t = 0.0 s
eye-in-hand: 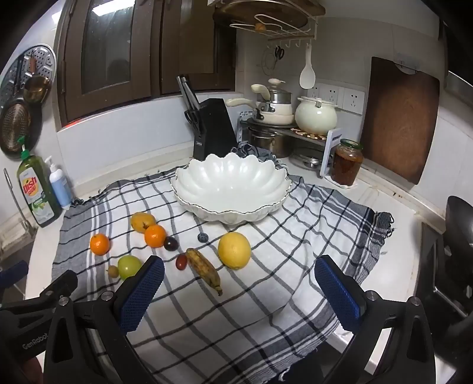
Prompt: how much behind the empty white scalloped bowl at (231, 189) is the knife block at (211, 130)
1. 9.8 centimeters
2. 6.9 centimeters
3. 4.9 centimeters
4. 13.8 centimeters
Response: 1. 9.8 centimeters

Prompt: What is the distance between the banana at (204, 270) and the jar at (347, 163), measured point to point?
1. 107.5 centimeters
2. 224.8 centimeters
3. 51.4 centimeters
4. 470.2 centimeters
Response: 3. 51.4 centimeters

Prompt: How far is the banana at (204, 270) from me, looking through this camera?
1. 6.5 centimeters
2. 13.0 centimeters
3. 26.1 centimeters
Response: 3. 26.1 centimeters

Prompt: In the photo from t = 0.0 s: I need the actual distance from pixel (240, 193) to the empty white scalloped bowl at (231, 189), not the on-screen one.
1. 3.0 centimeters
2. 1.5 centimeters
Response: 1. 3.0 centimeters

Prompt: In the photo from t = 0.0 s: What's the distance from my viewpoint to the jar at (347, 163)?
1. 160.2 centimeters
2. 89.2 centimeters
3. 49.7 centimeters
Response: 3. 49.7 centimeters

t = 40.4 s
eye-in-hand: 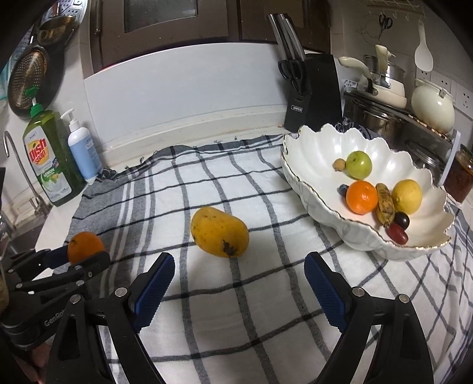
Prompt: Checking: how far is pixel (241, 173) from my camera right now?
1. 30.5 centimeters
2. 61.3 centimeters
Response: 1. 30.5 centimeters

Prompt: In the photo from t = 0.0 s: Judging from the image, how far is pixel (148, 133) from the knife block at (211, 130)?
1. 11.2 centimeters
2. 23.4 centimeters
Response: 2. 23.4 centimeters

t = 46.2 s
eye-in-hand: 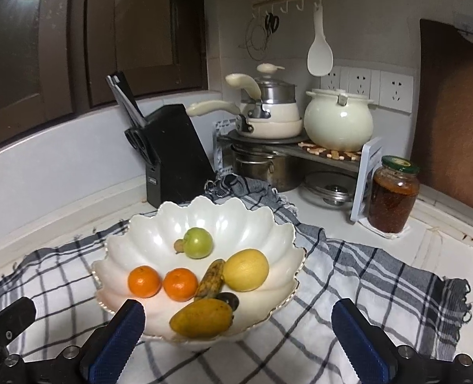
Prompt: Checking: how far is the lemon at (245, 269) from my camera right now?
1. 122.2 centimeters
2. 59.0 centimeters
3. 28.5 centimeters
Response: 3. 28.5 centimeters

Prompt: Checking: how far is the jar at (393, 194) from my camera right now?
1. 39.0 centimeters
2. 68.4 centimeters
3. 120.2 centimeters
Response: 1. 39.0 centimeters

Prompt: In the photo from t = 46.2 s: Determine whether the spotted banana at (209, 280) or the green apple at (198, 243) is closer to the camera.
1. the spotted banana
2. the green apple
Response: 1. the spotted banana

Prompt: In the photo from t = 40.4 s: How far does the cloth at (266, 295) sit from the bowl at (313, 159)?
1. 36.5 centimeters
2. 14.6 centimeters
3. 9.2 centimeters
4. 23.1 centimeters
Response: 4. 23.1 centimeters

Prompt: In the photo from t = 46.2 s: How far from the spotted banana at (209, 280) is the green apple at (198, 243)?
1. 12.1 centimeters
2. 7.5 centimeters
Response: 2. 7.5 centimeters

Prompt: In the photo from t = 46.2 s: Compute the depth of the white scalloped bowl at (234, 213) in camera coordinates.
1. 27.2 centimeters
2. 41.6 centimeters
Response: 2. 41.6 centimeters

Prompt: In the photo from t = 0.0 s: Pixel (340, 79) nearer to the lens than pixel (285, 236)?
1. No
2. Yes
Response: 1. No

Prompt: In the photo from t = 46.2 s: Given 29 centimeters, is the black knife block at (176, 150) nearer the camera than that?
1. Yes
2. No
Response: 2. No

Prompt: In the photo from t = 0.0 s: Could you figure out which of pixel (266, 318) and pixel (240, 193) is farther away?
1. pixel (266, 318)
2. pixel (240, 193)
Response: 2. pixel (240, 193)

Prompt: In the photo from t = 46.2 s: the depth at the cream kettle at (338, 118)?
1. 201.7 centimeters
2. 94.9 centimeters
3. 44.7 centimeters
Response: 3. 44.7 centimeters

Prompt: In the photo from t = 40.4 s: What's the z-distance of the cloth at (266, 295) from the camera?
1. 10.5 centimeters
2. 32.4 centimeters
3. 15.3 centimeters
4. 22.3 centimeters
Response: 3. 15.3 centimeters

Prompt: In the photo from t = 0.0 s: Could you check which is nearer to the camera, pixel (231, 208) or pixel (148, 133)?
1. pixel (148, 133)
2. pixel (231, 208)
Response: 2. pixel (231, 208)

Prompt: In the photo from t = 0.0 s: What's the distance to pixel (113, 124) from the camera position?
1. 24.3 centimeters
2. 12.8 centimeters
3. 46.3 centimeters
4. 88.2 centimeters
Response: 3. 46.3 centimeters

